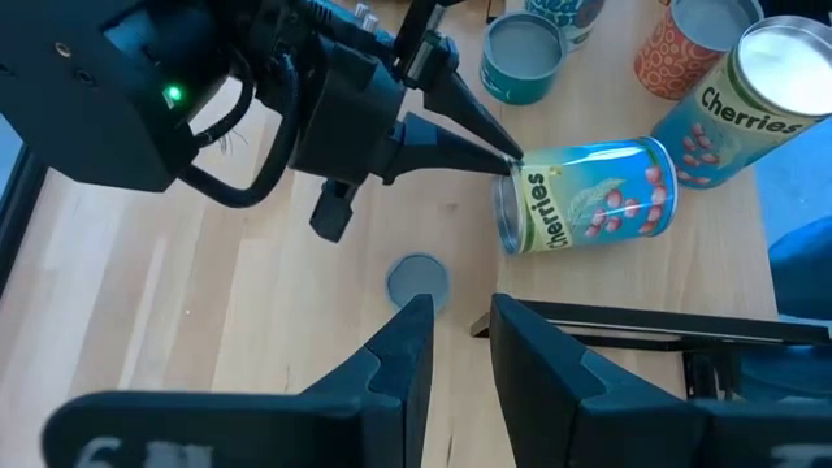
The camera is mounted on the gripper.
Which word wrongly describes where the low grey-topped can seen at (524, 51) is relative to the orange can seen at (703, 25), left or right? Right
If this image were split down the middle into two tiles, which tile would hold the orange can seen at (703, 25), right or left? Right
